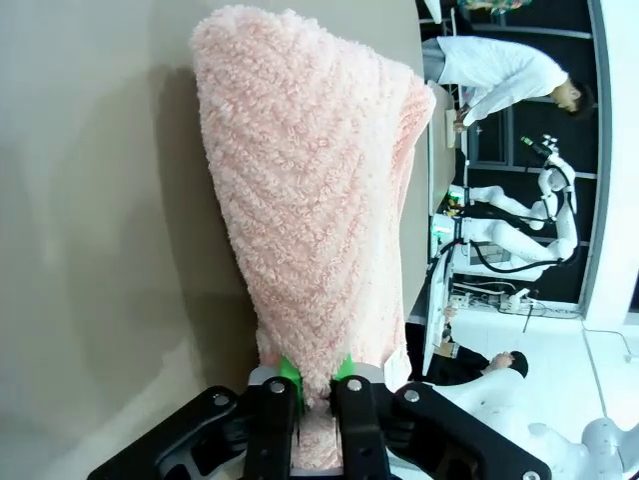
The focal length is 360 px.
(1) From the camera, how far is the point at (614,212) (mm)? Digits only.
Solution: 3103
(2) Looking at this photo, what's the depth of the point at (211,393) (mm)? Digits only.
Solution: 101
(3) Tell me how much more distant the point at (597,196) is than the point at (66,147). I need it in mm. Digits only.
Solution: 3287
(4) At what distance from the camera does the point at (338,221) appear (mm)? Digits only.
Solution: 109
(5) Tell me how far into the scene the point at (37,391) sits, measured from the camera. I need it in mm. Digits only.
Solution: 83
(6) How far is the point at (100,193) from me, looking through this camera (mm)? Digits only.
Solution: 105
